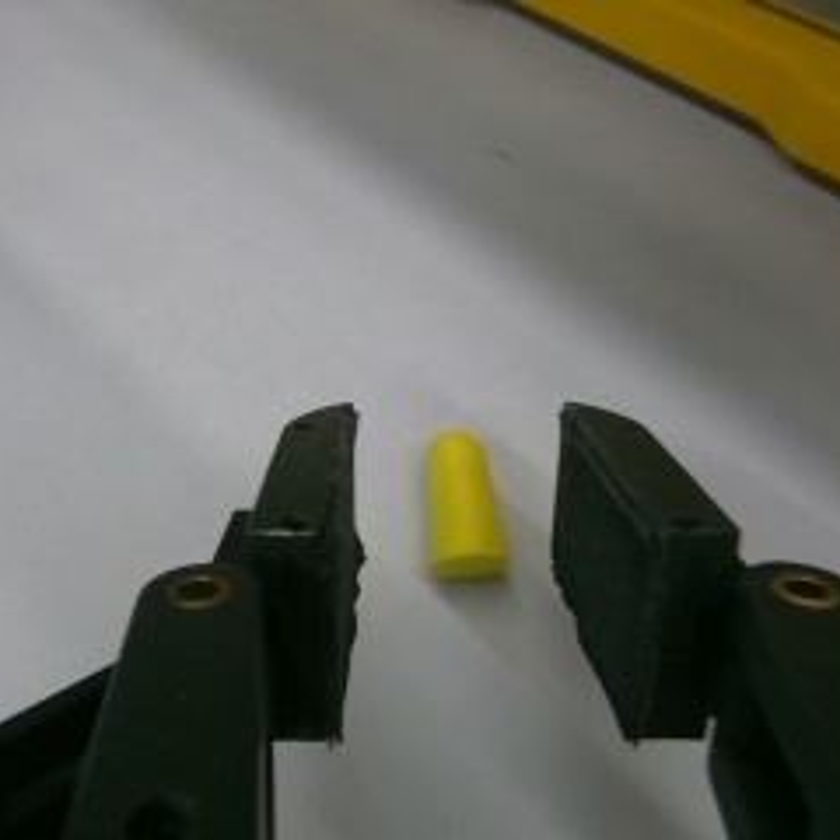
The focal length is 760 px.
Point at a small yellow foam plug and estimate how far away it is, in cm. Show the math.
Location: (463, 505)
Edge pixels: (463, 431), (469, 578)
Apparent span = sqrt((469 - 463)**2 + (578 - 431)**2) = 147 px
Physical span ~ 2.4 cm
Distance = focal length * physical span / apparent span = 760 * 2.4 / 147 = 12.4 cm
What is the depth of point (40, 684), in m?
0.12
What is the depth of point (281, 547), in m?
0.07
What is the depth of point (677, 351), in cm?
13.9
